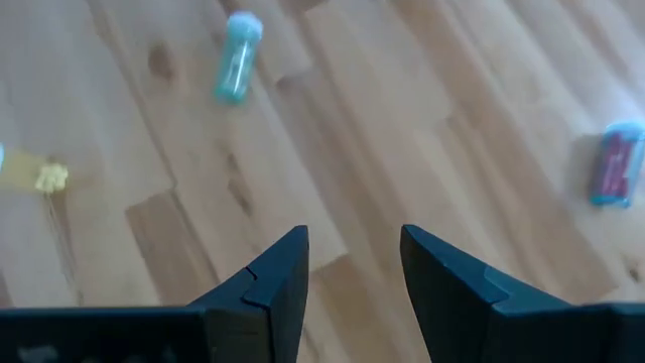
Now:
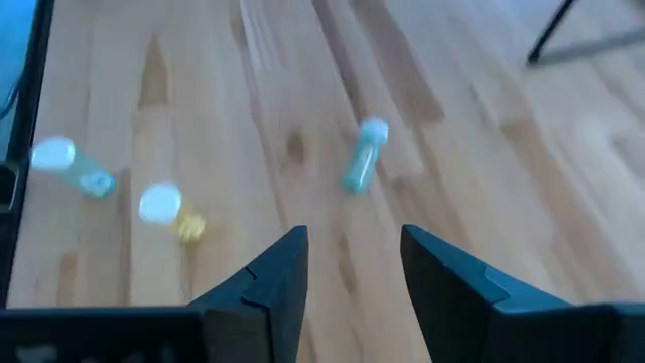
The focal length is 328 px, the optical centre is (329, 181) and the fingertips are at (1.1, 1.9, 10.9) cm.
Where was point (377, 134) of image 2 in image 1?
[249, 29]
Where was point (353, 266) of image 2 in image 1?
[248, 188]
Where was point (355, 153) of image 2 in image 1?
[229, 57]
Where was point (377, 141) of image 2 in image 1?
[250, 36]
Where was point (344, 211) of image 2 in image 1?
[226, 124]
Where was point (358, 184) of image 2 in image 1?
[235, 91]
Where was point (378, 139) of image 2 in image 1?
[251, 34]
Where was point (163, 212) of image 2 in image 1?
out of view
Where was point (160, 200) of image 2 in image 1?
out of view
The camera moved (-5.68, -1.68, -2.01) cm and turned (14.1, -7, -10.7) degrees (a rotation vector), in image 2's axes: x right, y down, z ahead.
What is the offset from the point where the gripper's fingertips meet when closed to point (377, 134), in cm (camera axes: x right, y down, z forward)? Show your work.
Match in image 1: (249, 29)
Lens distortion: small
Corrected for the turn = (249, 29) rotated by (-14.1, 7, 10.7) degrees = (314, 113)
Parallax in x = 314 - 377 = -63 px
Pixels from centre = 314 - 329 = -15 px
Depth = (focal length · move right - pixels from centre · move ahead) / parallax = (328 · (-5.68) - (-15) · (-2.01)) / (-63) = (-1863.04 - 30.15) / (-63) = -1893.19 / (-63) = 30.1 cm
Right of the camera = (x - centre x) · depth / focal length = (377 - 329) · 30.1 / 328 = 4.4 cm
Down from the camera = (y - centre y) · depth / focal length = (134 - 181) · 30.1 / 328 = -4.3 cm
Offset = (right, down, depth) - fingertips = (4.4, -4.3, 30.1) - (1.1, 1.9, 10.9) = (3.3, -6.2, 19.2) cm
Between the fingers? no
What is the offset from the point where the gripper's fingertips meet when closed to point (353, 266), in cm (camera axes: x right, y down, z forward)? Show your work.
Match in image 1: (248, 188)
Lens distortion: small
Corrected for the turn = (248, 188) rotated by (-14.1, 7, 10.7) degrees = (280, 258)
Parallax in x = 280 - 353 = -73 px
Pixels from centre = 280 - 329 = -49 px
Depth = (focal length · move right - pixels from centre · move ahead) / parallax = (328 · (-5.68) - (-49) · (-2.01)) / (-73) = (-1863.04 - 98.49) / (-73) = -1961.53 / (-73) = 26.9 cm
Right of the camera = (x - centre x) · depth / focal length = (353 - 329) · 26.9 / 328 = 2.0 cm
Down from the camera = (y - centre y) · depth / focal length = (266 - 181) · 26.9 / 328 = 7.0 cm
Offset = (right, down, depth) - fingertips = (2.0, 7.0, 26.9) - (1.1, 1.9, 10.9) = (0.9, 5.1, 16.0) cm
Between the fingers? no
